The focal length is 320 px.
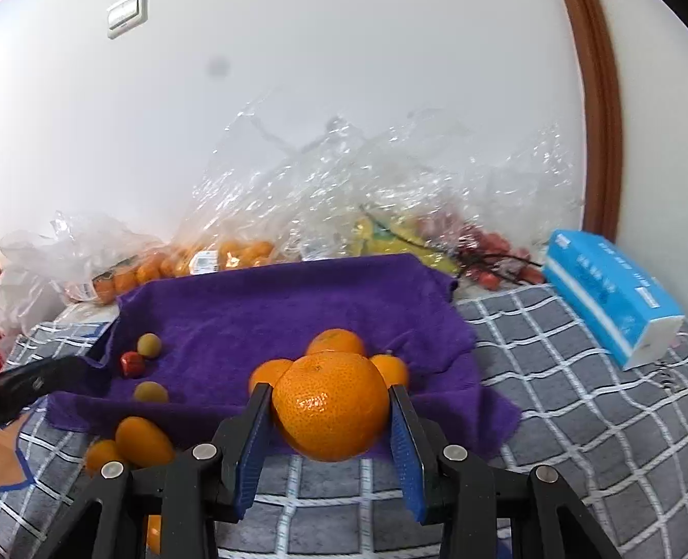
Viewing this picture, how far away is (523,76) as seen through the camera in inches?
14.74

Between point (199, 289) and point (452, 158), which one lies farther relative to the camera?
point (199, 289)

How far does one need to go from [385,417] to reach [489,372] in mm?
148

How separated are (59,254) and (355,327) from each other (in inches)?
15.39

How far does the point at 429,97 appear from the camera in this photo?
40.4 cm

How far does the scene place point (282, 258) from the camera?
15.08 inches

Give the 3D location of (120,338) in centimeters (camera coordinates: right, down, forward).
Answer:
(-21.9, 5.2, 24.9)

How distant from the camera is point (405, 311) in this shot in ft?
0.943

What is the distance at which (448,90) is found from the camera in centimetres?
39.7

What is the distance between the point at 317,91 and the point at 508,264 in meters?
0.348

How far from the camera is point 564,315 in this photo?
0.244 m

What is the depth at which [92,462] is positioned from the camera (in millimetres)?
129

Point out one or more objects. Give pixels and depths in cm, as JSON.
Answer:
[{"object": "checked blanket", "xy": [581, 425], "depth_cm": 14.8}, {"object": "large mandarin", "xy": [329, 407], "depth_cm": 9.5}, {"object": "purple towel", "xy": [273, 311], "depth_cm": 31.9}]

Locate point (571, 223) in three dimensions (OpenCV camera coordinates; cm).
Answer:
(41.8, -11.4, 46.6)

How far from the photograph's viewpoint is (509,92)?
0.389 m

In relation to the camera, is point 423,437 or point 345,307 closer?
point 423,437

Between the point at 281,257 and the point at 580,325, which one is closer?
the point at 580,325

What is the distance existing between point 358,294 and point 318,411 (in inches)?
9.34
